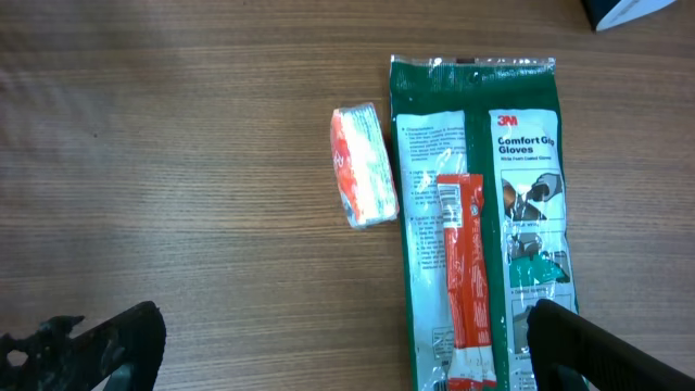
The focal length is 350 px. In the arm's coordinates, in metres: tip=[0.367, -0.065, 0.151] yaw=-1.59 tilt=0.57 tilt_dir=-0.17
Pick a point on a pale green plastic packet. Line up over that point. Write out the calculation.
Pale green plastic packet: at (476, 124)
Where the gripper would land: (325, 267)
Offset right in the picture ≈ 0.111 m
Offset up in the picture ≈ 0.107 m
Picture right, in the arm's axes = (cos(yaw), sin(yaw)) = (cos(-1.59), sin(-1.59)) = (-0.019, -1.000)
Picture up, in the arm's axes = (-sin(yaw), cos(yaw)) = (1.000, -0.019)
Move = offset right × picture right + offset up × picture up = 0.111 × (-0.019, -1.000) + 0.107 × (1.000, -0.019) = (0.105, -0.113) m
Target = tip + move = (0.367, -0.065) + (0.105, -0.113) = (0.472, -0.178) m
Length of the move = √(0.105² + (-0.113)²) = 0.154 m
Lined up already (within 0.02 m)? 0.154 ≥ 0.02, so no
